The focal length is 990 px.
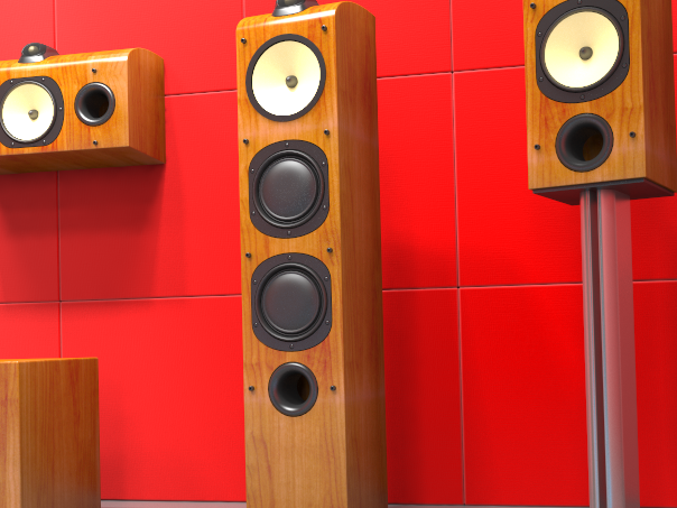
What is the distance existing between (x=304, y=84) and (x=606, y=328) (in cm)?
70

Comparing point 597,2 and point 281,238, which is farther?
point 281,238

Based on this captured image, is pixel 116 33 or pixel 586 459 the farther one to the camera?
pixel 116 33

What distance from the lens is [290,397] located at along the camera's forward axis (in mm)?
1864

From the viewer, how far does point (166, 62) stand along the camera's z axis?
248 centimetres

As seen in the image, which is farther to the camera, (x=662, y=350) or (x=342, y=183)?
(x=662, y=350)

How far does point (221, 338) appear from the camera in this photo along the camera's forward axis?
240cm

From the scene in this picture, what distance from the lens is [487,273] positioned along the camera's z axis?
90.1 inches

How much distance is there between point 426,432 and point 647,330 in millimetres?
541

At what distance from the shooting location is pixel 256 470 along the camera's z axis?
1833 mm

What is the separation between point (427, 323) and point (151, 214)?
28.9 inches

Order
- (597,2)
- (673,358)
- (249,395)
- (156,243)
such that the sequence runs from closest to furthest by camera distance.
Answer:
1. (597,2)
2. (249,395)
3. (673,358)
4. (156,243)

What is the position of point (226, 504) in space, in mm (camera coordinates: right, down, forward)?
(-267, 598, 2340)

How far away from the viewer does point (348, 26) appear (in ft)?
6.24

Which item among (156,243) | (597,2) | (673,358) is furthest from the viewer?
(156,243)

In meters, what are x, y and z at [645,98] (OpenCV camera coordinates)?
(0.51, -0.26, 1.69)

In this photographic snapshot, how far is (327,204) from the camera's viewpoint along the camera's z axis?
1.82m

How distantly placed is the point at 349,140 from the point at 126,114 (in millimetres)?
629

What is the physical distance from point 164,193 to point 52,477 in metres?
0.80

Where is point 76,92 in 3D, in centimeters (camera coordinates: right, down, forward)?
(-60, -37, 227)

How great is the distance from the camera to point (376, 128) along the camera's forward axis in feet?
6.64

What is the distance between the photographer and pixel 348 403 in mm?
1794

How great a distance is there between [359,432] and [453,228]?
65 cm
